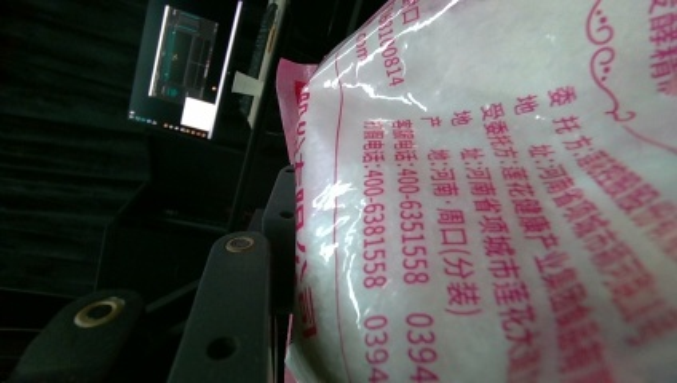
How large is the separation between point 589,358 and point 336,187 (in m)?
0.057

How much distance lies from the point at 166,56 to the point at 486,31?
2039mm

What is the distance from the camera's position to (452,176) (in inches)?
3.12

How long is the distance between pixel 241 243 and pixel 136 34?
2.579 m

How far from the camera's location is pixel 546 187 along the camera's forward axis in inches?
2.98

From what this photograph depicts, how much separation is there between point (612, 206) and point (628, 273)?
0.046ft

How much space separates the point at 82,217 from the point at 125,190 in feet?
1.173

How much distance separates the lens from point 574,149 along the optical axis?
0.078m

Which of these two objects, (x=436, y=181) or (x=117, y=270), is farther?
(x=117, y=270)

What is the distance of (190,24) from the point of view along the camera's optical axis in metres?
1.756

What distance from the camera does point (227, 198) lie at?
2.201 meters

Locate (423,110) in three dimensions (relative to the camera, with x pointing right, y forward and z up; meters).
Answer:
(0.023, 0.091, 0.021)

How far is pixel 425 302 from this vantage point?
63 millimetres

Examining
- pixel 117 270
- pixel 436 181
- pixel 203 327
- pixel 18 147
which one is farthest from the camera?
pixel 18 147

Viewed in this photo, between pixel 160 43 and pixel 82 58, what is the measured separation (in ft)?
2.470

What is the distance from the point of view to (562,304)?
6.2cm

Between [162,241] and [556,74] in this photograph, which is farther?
[162,241]

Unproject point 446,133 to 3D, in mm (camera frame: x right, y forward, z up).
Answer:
(28, 87, 15)

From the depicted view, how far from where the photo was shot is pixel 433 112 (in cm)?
9.0

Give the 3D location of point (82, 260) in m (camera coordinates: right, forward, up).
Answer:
(-1.823, 2.455, -0.502)

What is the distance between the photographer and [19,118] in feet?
7.039

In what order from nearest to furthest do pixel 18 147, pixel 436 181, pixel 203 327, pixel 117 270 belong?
pixel 203 327 → pixel 436 181 → pixel 117 270 → pixel 18 147

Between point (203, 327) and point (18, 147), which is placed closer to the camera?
point (203, 327)
